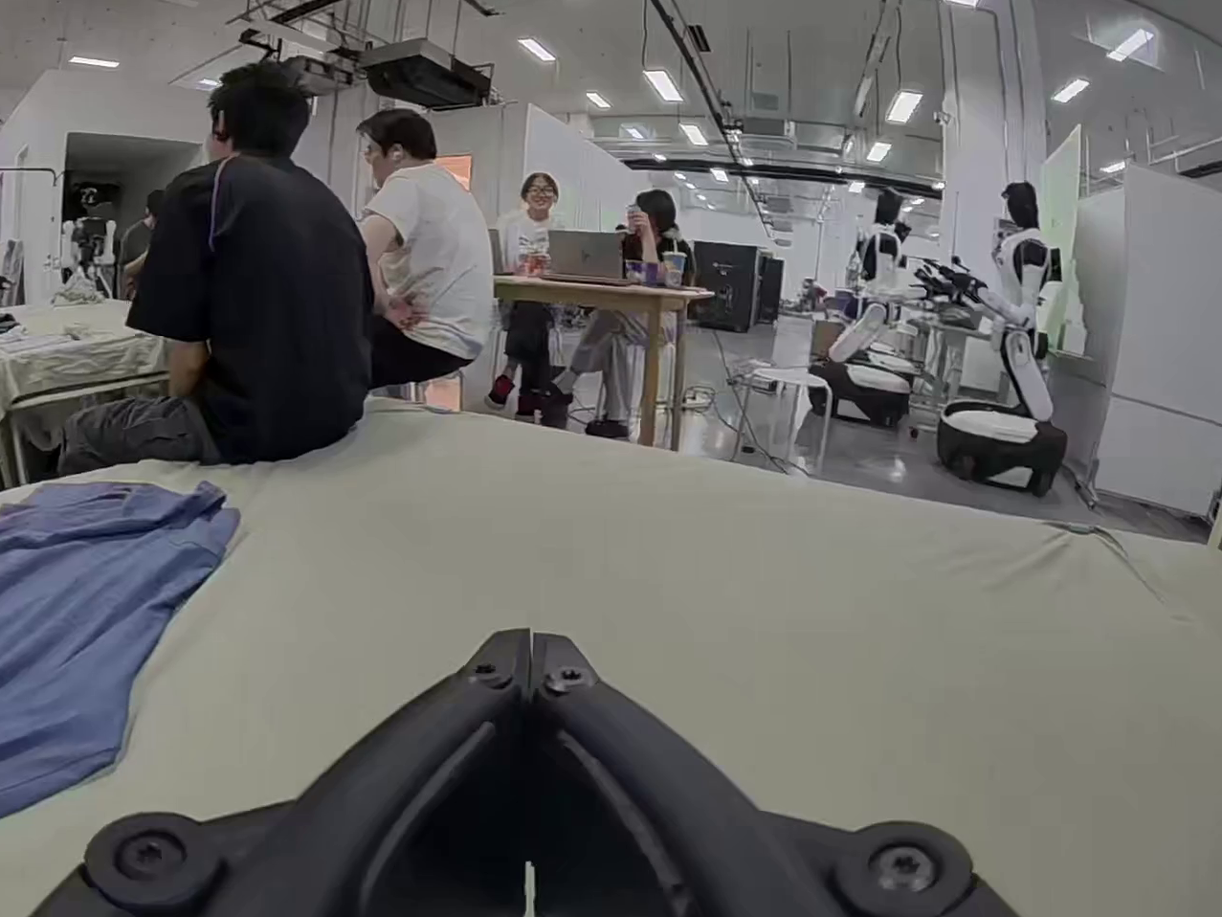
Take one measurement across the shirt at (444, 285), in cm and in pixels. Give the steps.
Physical span: about 58.4 cm
Endpoints: (411, 165), (464, 357)
Apparent span = sqrt((464 - 411)^2 + (357 - 165)^2) = 199 px
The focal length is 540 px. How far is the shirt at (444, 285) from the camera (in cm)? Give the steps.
Distance = focal length * physical span / apparent span = 540 * 58.4 / 199 = 158.5 cm
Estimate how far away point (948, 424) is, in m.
2.249
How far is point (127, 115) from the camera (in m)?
4.542
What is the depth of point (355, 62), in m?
5.794
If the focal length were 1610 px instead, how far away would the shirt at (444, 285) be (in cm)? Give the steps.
Distance = focal length * physical span / apparent span = 1610 * 58.4 / 199 = 472.5 cm
